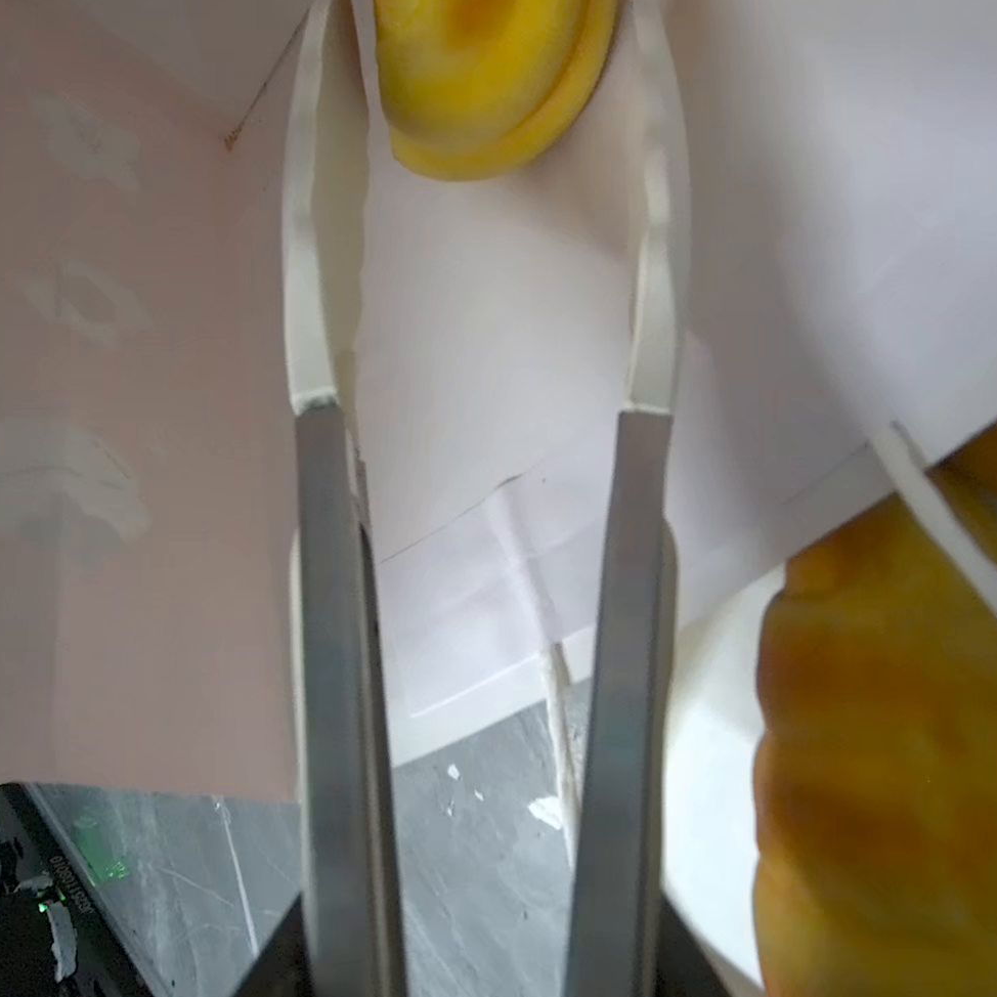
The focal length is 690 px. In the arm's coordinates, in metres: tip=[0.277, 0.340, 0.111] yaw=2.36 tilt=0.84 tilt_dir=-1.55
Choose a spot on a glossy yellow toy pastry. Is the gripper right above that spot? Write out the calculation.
Glossy yellow toy pastry: at (485, 27)
Going straight down, the gripper lands at: (708, 774)
Offset right in the picture ≈ -0.015 m
Offset up in the picture ≈ 0.143 m
Picture right, in the arm's axes = (cos(yaw), sin(yaw)) = (cos(2.36), sin(2.36)) = (-0.710, 0.704)
Picture up, in the arm's axes = (-sin(yaw), cos(yaw)) = (-0.704, -0.710)
Move = offset right × picture right + offset up × picture up = -0.015 × (-0.710, 0.704) + 0.143 × (-0.704, -0.710) = (-0.090, -0.112) m
Target = tip + move = (0.277, 0.340) + (-0.090, -0.112) = (0.187, 0.228) m
Distance to move = √((-0.090)² + (-0.112)²) = 0.144 m
Lined up (within 0.02 m)? 0.144 ≥ 0.02, so no
